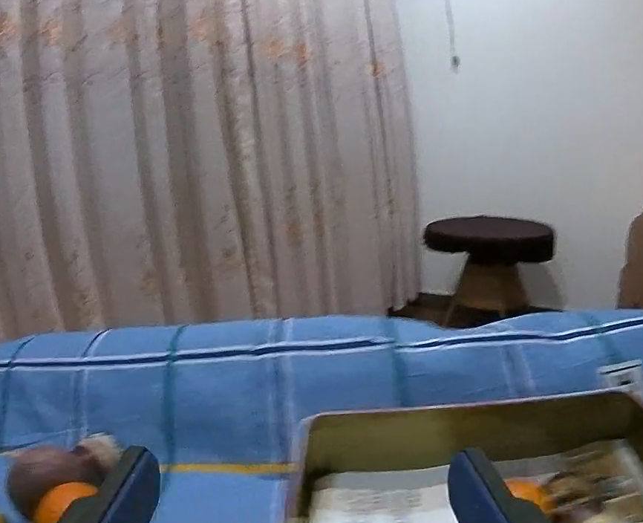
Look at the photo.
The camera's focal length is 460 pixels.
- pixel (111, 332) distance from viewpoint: 0.3 m
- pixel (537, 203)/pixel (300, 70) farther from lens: pixel (537, 203)
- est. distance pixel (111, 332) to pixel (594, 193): 2.3 m
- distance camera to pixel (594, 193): 2.0 m
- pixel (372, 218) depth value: 2.1 m
